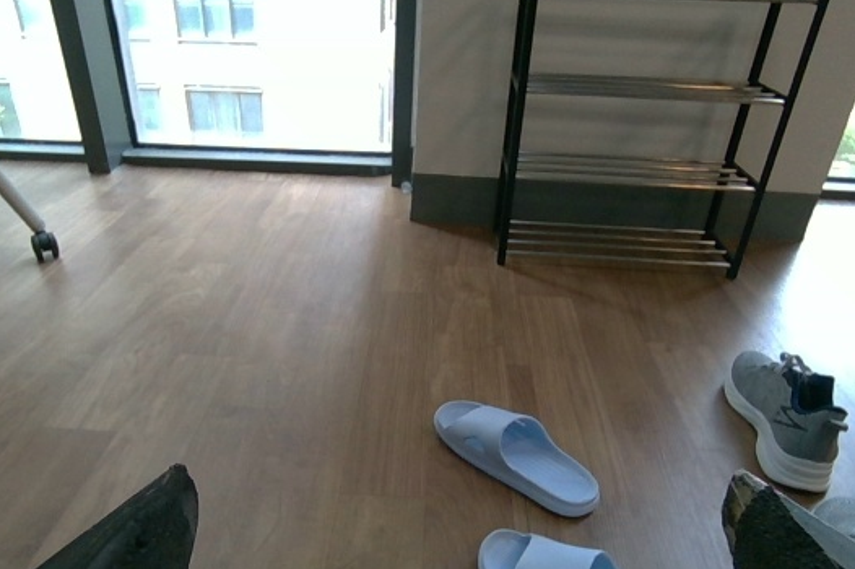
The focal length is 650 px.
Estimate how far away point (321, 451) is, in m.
0.82
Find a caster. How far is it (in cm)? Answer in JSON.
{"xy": [44, 241], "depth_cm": 134.6}
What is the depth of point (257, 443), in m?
0.84
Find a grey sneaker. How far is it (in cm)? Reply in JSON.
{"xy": [784, 399], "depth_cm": 79.0}
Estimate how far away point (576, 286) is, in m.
1.19
